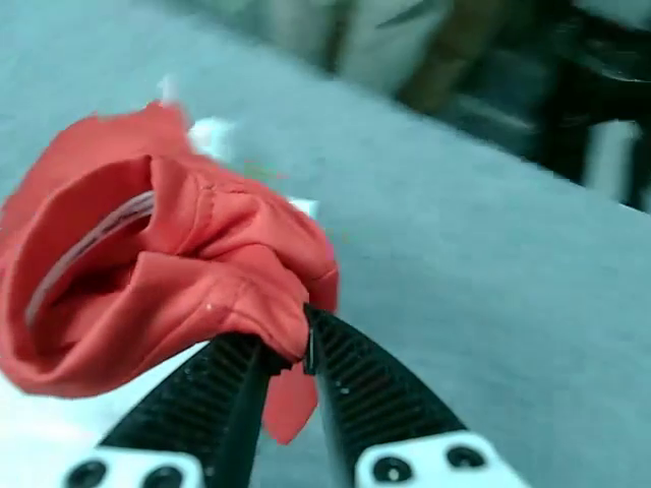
distance from camera to the spot at 262,61, in m?
That's 0.468 m.

distance from camera to the spot at 236,81, in m?
That's 0.455 m.

distance from camera to the spot at 498,281, in m?
That's 0.393 m.

distance from camera to the spot at 560,454, in m?
That's 0.343 m.

distance from camera to the spot at 391,121, in m?
That's 0.449 m.

